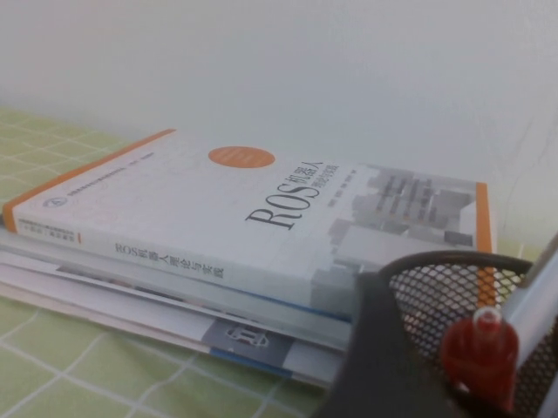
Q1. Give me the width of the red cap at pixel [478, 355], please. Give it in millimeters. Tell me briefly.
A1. The red cap at pixel [478, 355] is roughly 16 mm across.

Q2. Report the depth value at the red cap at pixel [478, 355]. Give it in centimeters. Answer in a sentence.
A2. Seen from the camera, the red cap at pixel [478, 355] lies at a depth of 11.0 cm.

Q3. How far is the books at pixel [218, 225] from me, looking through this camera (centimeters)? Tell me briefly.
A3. The depth of the books at pixel [218, 225] is 29.1 cm.

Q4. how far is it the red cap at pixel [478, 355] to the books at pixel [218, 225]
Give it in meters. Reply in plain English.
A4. Straight-line distance, the red cap at pixel [478, 355] to the books at pixel [218, 225]: 0.196 m.

